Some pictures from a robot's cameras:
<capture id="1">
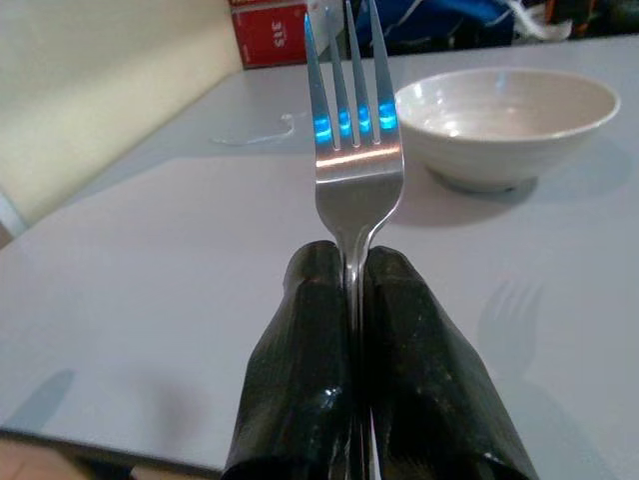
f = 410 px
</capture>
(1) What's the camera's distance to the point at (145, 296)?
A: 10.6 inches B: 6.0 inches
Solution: A
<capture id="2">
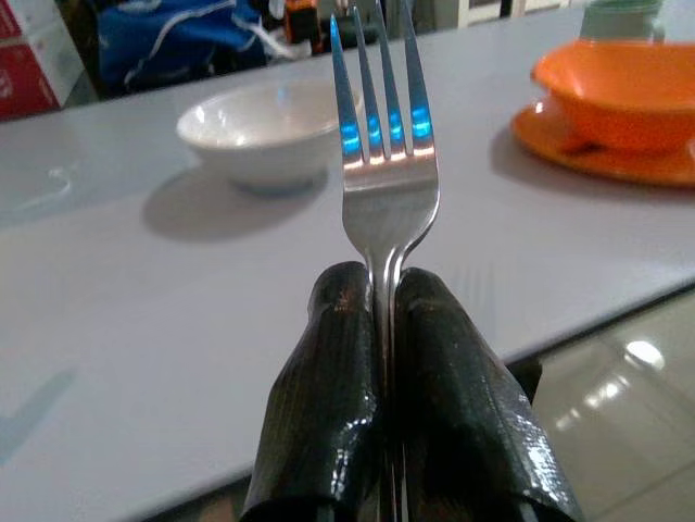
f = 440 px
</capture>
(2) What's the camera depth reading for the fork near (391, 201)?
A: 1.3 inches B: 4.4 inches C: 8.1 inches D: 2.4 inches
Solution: B
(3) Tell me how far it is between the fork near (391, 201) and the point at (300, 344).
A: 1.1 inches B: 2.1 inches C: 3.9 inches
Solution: B
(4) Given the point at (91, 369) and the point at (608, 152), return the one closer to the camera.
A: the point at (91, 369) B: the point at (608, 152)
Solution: A
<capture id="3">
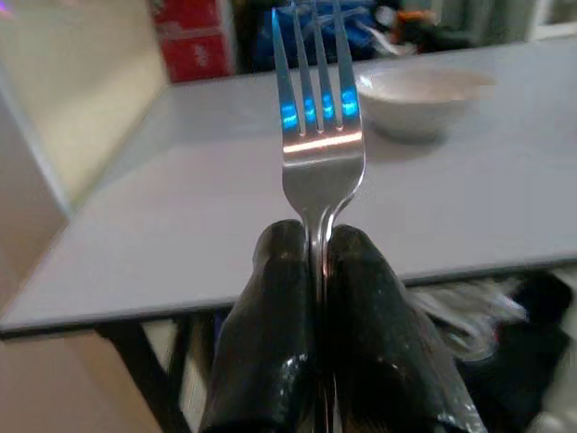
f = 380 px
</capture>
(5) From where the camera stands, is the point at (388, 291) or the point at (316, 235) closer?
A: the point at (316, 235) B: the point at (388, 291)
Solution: B
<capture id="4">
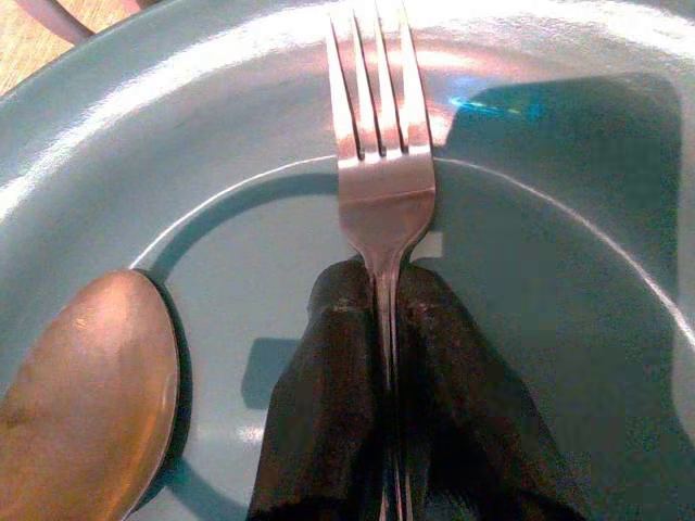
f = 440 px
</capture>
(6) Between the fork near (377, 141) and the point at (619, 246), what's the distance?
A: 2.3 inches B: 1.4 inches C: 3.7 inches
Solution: A
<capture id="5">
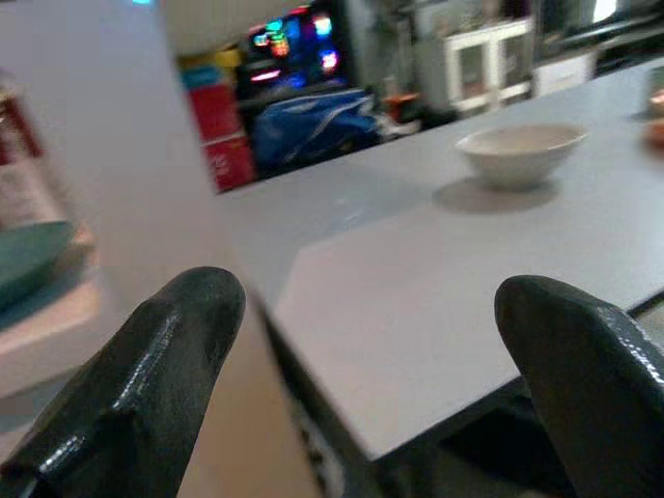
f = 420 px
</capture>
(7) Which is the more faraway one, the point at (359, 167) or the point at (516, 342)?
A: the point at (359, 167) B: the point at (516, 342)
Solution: A
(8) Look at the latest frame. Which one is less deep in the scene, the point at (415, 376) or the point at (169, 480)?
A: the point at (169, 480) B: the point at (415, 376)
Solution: A
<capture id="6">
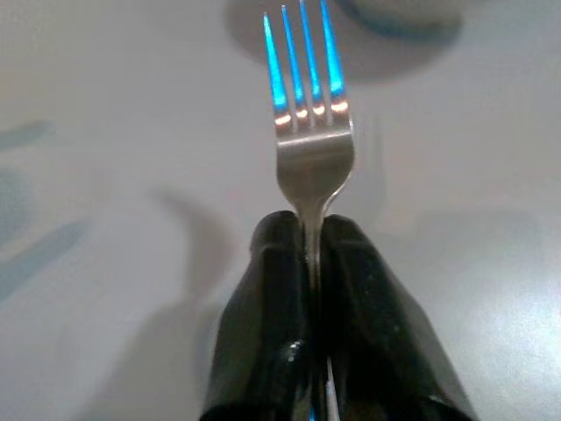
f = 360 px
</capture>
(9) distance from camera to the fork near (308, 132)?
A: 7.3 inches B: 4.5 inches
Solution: B
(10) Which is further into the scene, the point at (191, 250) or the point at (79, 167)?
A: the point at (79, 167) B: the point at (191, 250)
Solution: A
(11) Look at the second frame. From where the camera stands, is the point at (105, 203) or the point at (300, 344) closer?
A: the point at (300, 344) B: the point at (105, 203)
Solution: A
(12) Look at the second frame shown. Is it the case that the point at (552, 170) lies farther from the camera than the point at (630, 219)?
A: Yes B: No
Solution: A
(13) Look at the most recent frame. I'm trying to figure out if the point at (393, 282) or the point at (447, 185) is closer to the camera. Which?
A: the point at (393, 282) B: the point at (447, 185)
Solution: A
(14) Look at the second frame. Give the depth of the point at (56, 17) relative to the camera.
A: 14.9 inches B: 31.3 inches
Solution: B
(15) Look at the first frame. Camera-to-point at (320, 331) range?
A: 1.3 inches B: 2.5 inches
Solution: B
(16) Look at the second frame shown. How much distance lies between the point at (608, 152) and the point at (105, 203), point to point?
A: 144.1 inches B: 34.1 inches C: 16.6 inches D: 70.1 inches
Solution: C
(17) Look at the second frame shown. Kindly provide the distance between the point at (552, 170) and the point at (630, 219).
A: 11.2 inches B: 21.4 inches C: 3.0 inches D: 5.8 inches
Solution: C
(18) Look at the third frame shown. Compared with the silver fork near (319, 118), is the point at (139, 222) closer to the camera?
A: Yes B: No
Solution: B
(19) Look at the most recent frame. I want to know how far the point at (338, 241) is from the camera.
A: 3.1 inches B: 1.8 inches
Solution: A
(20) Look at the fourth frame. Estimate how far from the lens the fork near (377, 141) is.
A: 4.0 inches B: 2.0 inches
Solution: A
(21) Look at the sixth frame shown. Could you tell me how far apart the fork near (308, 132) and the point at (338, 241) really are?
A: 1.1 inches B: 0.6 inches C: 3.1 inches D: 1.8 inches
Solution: D
